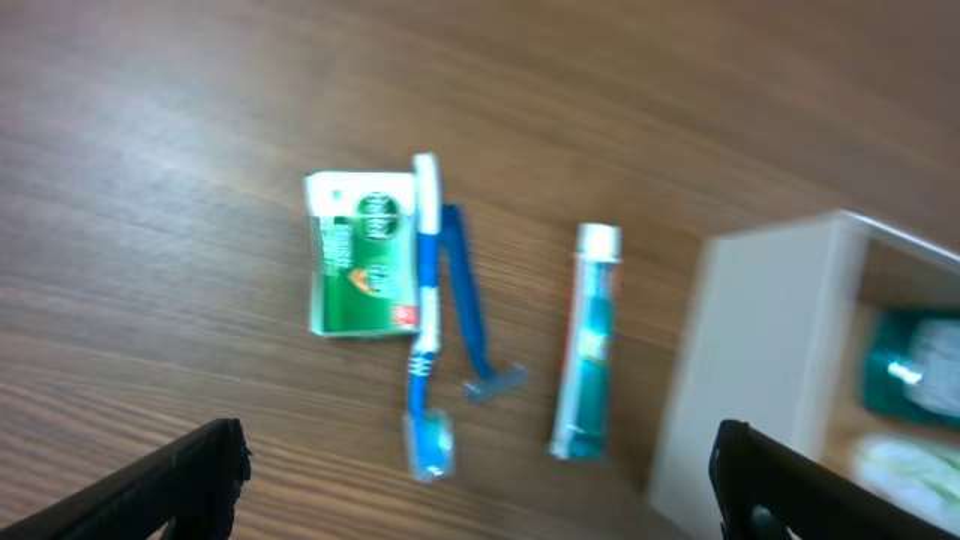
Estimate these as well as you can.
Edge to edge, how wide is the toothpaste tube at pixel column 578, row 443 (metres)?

0.025 m

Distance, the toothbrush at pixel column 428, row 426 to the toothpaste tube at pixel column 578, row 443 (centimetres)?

9.2 cm

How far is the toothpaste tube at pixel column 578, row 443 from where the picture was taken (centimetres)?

29.5 cm

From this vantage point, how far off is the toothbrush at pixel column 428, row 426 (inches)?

10.8 in

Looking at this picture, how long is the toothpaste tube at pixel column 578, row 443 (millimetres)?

144 mm

